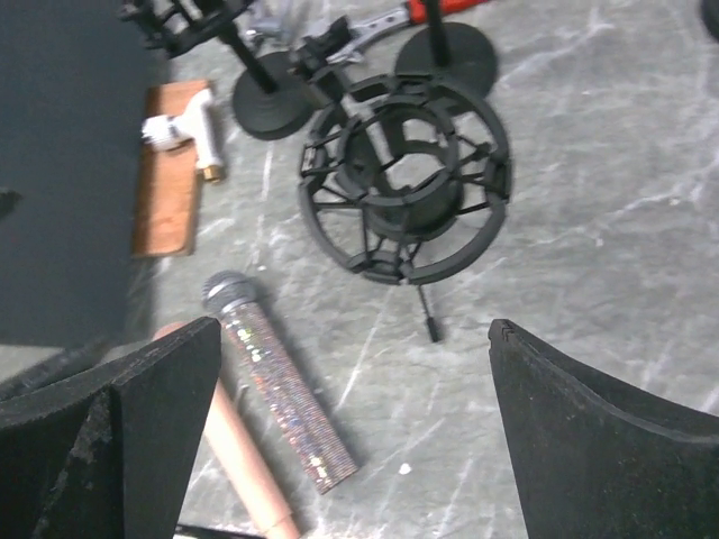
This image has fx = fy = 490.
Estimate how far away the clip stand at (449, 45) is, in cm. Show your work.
True size ≈ 9.2 cm
Opposite edges: (414, 36), (496, 57)
Size in pixels = sqrt((496 - 414)^2 + (57 - 36)^2) = 85 px
Depth = focal length * true size / size in pixels = 490 * 9.2 / 85 = 53.0 cm
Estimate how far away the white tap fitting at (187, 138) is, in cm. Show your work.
True size ≈ 7.2 cm
Opposite edges: (149, 144), (214, 134)
Size in pixels = sqrt((214 - 149)^2 + (144 - 134)^2) = 66 px
Depth = focal length * true size / size in pixels = 490 * 7.2 / 66 = 53.5 cm
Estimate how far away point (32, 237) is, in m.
0.46
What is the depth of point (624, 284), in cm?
41.9
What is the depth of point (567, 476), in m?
0.09
